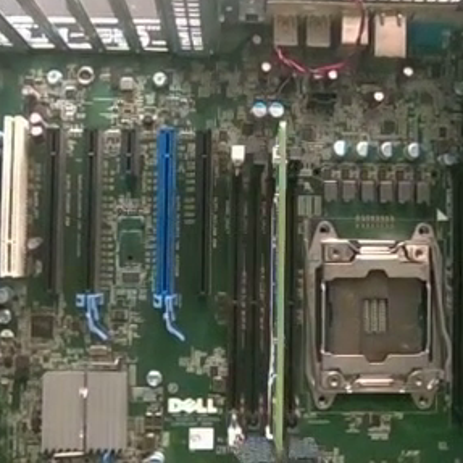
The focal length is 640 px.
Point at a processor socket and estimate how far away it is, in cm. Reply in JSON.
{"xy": [378, 342], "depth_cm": 35.1}
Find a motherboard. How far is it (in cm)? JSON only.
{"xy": [237, 254], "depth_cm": 35.0}
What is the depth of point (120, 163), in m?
0.343
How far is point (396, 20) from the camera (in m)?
0.332
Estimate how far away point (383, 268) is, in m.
0.348
